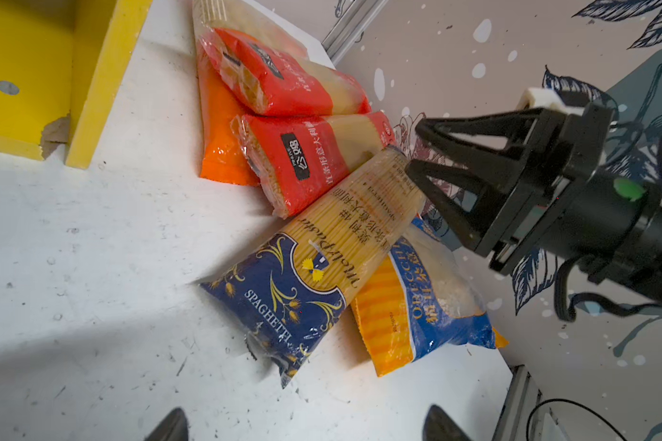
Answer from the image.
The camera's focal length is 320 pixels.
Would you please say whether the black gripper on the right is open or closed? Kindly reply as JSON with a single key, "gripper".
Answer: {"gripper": "open"}
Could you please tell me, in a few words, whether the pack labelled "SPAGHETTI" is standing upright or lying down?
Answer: Lying down
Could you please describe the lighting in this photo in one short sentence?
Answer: The scene is evenly and fairly brightly lit, with soft shadows on the white surface.
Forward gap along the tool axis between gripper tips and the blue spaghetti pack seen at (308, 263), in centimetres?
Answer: 14.4
